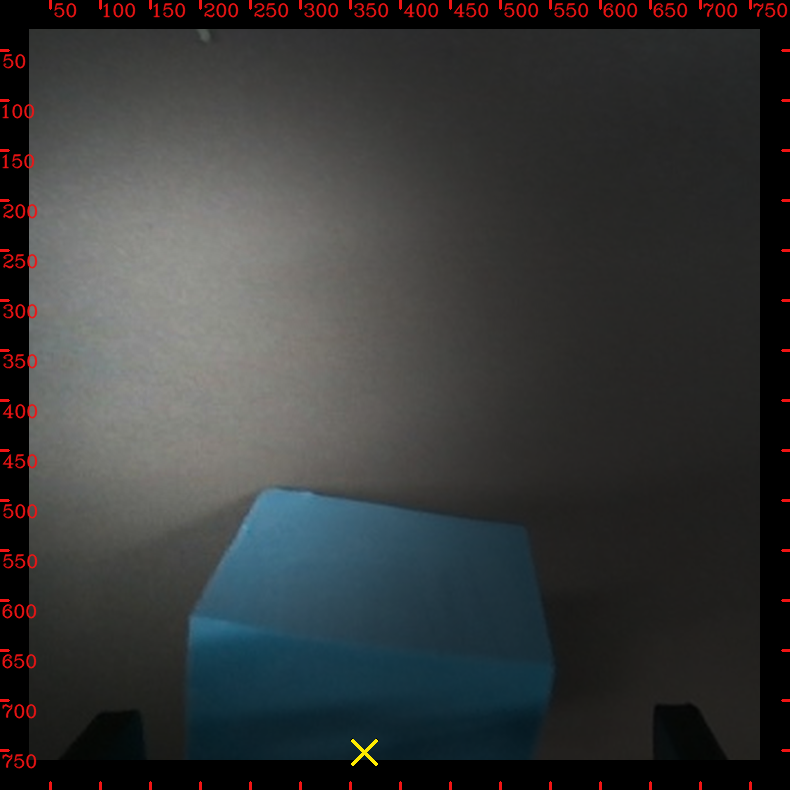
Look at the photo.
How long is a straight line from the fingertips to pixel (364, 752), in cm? That's about 2.3cm.
